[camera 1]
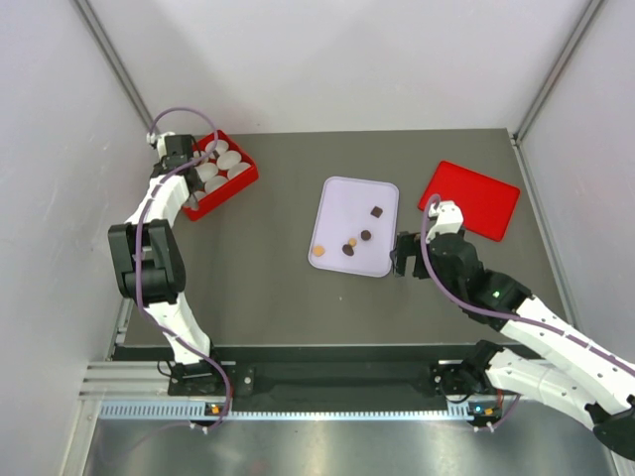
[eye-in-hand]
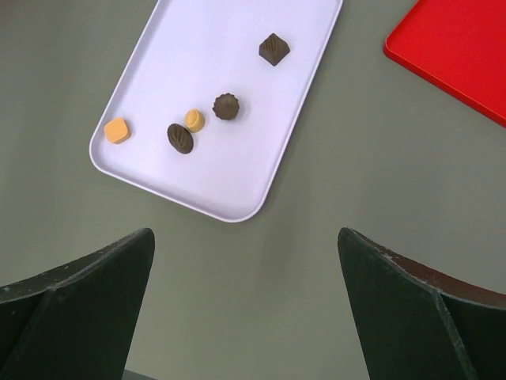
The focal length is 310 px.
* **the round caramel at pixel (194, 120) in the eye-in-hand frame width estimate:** 2.2 cm
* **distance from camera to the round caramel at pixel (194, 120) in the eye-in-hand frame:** 34.4 cm
